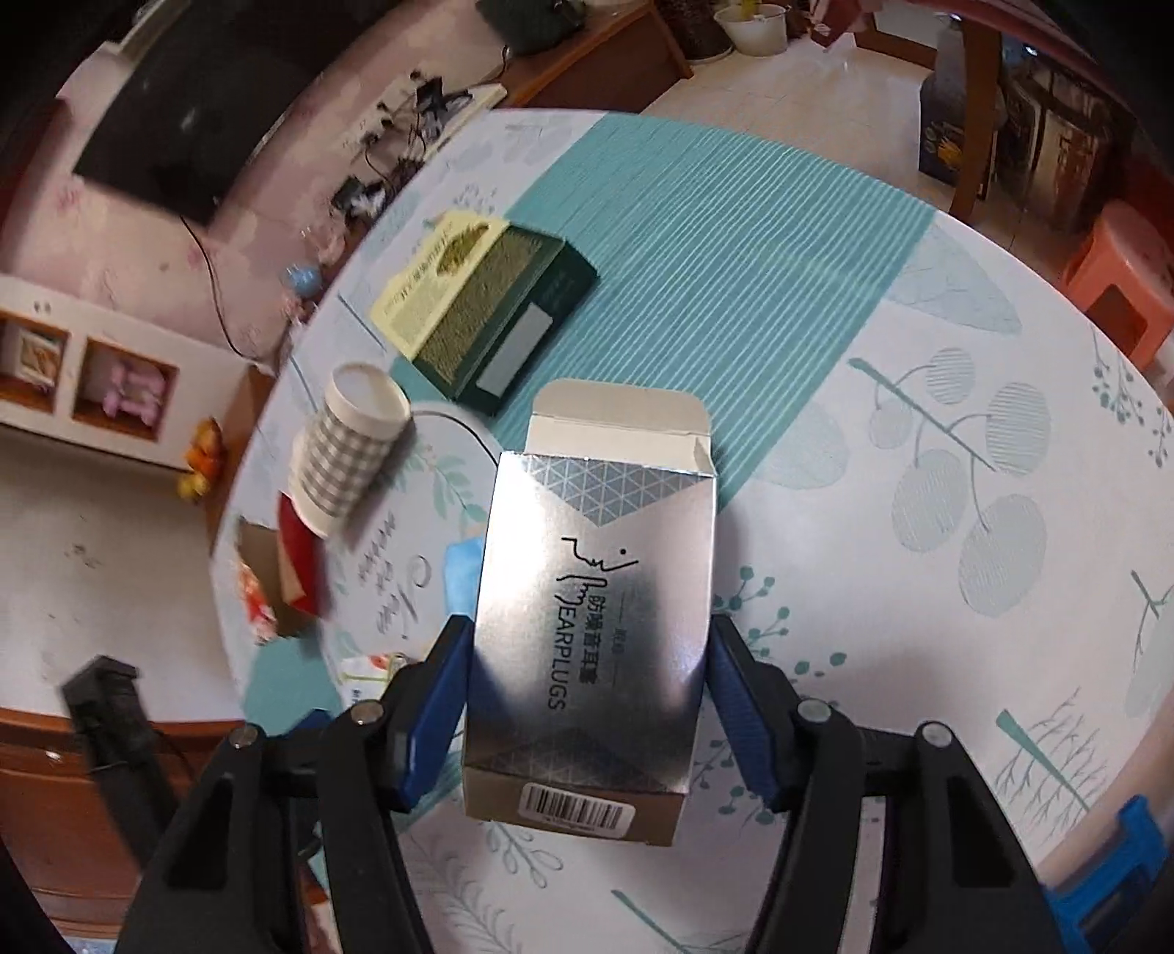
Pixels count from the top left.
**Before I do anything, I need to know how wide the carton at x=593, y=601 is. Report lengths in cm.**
5.8 centimeters

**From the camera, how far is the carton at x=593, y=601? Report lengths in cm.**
11.0 centimeters

